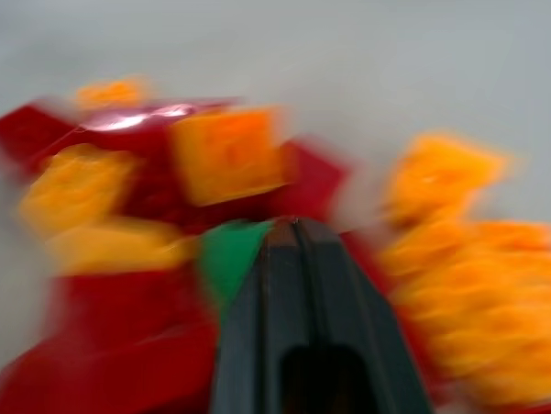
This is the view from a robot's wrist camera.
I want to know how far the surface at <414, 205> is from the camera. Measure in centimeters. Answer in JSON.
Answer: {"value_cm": 15.7}
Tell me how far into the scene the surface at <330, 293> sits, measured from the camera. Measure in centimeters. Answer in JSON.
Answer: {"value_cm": 6.3}
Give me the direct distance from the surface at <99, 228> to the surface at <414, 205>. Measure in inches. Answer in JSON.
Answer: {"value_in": 5.0}
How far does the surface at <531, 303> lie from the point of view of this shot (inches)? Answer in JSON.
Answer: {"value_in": 4.9}
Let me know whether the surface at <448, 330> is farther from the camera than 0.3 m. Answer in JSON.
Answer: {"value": false}
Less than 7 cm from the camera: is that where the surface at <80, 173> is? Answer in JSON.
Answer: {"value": false}
